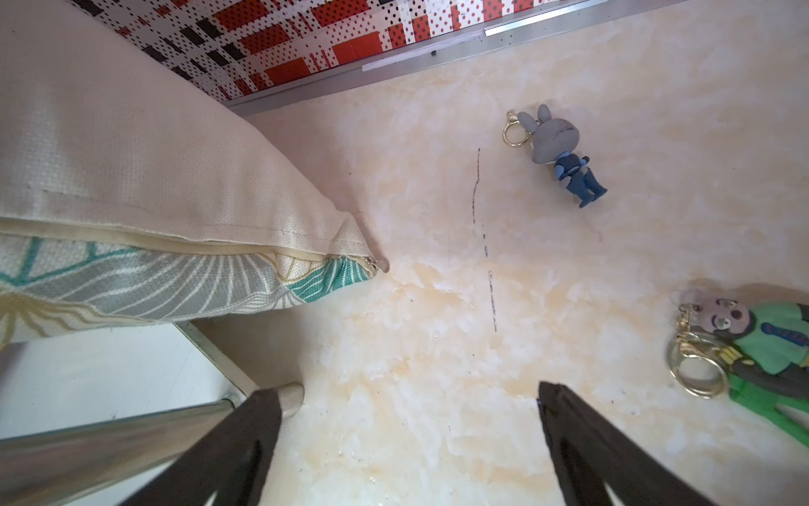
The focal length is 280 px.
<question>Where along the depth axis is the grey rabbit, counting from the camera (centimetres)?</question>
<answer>20.2 cm</answer>
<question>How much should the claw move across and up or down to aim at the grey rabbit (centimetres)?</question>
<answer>10.3 cm right; 6.2 cm up</answer>
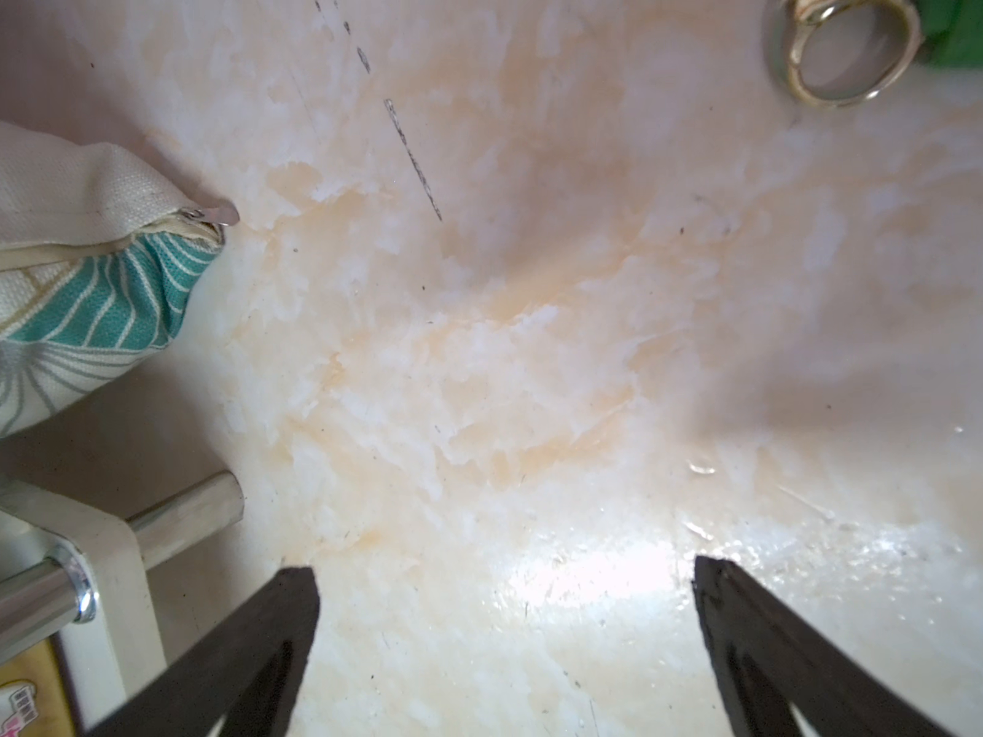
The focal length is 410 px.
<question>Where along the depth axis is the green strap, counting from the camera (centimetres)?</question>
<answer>8.3 cm</answer>
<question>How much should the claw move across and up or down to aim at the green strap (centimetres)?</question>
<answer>9.5 cm right; 10.6 cm up</answer>
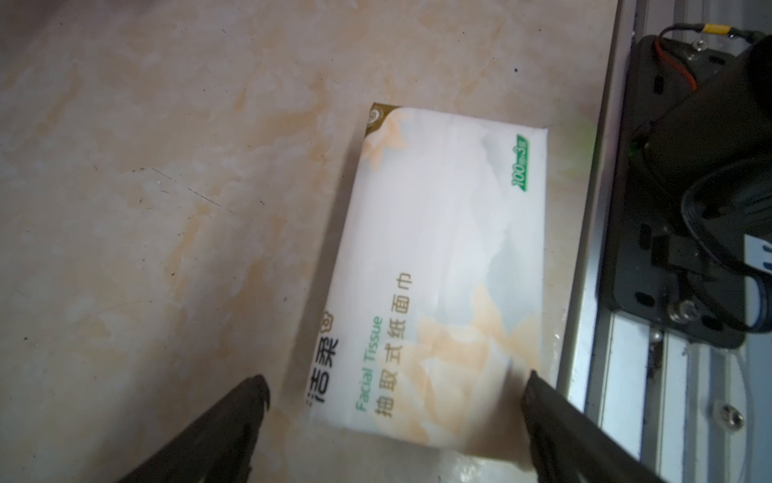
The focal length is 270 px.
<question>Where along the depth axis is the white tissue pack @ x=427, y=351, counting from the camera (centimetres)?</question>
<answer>9.7 cm</answer>
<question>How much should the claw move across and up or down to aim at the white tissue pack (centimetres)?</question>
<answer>1.3 cm right; 1.1 cm up</answer>
